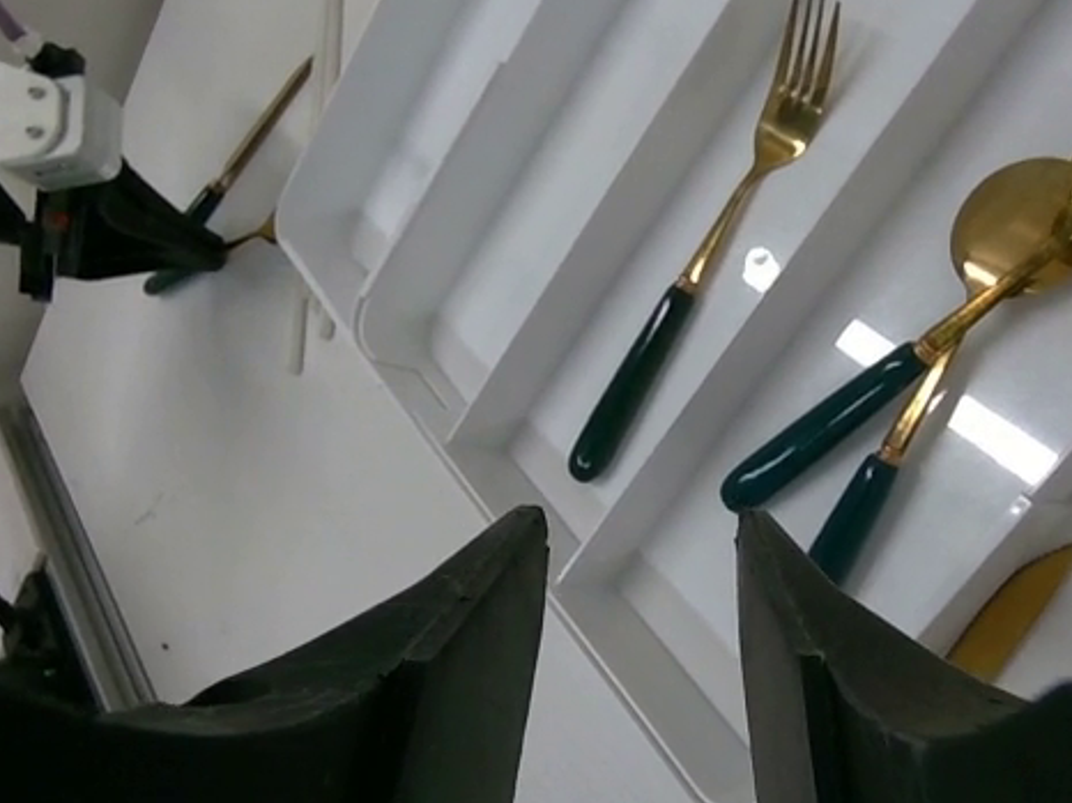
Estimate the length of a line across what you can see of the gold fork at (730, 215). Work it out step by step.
Physical span ≈ 18.6 cm
Opposite edges: (609, 466), (834, 3)
Span in the image = √((834 - 609)² + (466 - 3)²) = 515 px
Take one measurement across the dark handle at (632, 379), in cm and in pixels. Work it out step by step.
Physical span ≈ 8.2 cm
Opposite edges: (578, 480), (682, 290)
Span in the image = √((682 - 578)² + (480 - 290)²) = 217 px
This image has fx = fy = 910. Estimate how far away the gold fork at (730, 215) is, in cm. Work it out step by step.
Distance = focal length · physical span / span in the image = 910 · 18.6 / 515 = 32.9 cm
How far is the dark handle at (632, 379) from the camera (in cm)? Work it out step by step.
Distance = focal length · physical span / span in the image = 910 · 8.2 / 217 = 34.4 cm
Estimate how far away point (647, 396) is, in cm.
34.3
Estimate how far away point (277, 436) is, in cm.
50.1
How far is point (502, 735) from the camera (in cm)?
11.4
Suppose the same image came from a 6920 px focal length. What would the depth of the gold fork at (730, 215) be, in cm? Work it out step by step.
Distance = focal length · physical span / span in the image = 6920 · 18.6 / 515 = 249.9 cm
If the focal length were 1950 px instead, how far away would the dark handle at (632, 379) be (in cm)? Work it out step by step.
Distance = focal length · physical span / span in the image = 1950 · 8.2 / 217 = 73.7 cm
